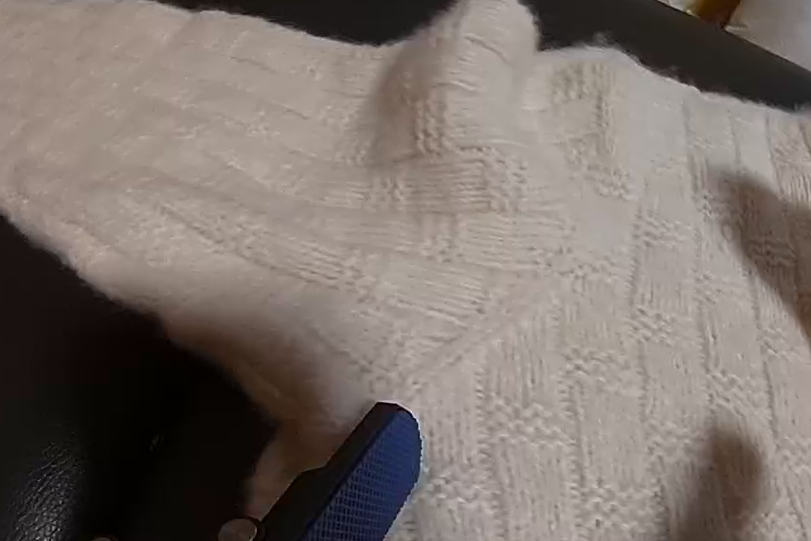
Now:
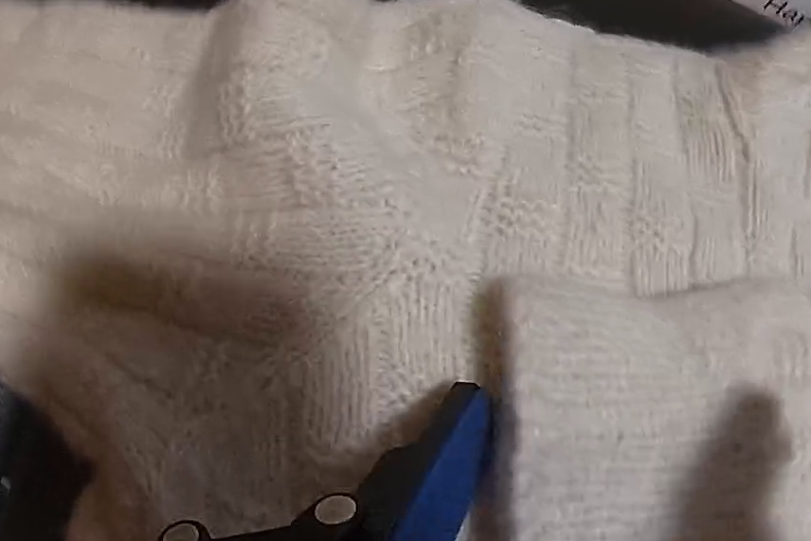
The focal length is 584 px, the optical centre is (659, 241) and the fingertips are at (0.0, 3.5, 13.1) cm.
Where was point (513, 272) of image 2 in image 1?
[659, 276]
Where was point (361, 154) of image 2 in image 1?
[538, 174]
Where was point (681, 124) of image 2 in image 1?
[776, 169]
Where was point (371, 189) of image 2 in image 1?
[547, 203]
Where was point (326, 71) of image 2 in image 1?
[508, 102]
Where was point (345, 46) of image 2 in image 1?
[516, 85]
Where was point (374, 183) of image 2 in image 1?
[549, 198]
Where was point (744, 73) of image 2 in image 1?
out of view
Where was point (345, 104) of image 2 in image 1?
[519, 132]
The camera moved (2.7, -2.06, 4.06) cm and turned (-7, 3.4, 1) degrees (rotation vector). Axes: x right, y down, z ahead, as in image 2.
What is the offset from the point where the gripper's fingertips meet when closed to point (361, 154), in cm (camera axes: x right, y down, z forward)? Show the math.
Same point in image 1: (538, 174)
Lens distortion: too large to triangulate
Depth by eye ≈ 12.0 cm
Right of the camera ≈ -6.8 cm
Down from the camera ≈ -2.0 cm
From the fingertips = (right, down, depth) − fingertips = (-6.8, -2.0, 12.0) − (0.0, 3.5, 13.1) = (-6.8, -5.5, -1.1) cm
Would closing now pinch that exact spot? no
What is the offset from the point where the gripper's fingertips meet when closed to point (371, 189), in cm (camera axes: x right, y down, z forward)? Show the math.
Same point in image 1: (547, 203)
Lens distortion: too large to triangulate
Depth by eye ≈ 11.9 cm
Right of the camera ≈ -6.4 cm
Down from the camera ≈ -1.2 cm
From the fingertips = (right, down, depth) − fingertips = (-6.4, -1.2, 11.9) − (0.0, 3.5, 13.1) = (-6.4, -4.7, -1.2) cm
Would closing now pinch that exact spot? no
